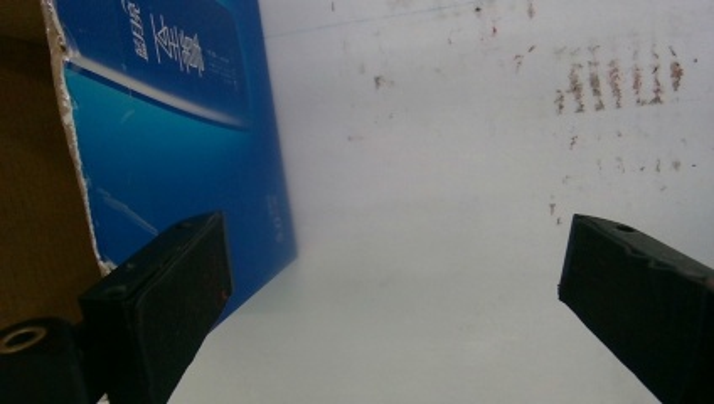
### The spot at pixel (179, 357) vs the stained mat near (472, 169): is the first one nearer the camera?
Yes

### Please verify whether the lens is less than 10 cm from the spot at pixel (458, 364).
No

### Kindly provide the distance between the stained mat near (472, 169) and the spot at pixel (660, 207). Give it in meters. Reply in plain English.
Taking depth into account, the stained mat near (472, 169) and the spot at pixel (660, 207) are 0.121 m apart.

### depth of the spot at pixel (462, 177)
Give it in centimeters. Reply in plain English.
The camera is separated from the spot at pixel (462, 177) by 25.0 cm.

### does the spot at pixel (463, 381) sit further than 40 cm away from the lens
No

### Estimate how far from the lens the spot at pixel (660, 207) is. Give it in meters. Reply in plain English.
The spot at pixel (660, 207) appears at a camera distance of 0.233 m.

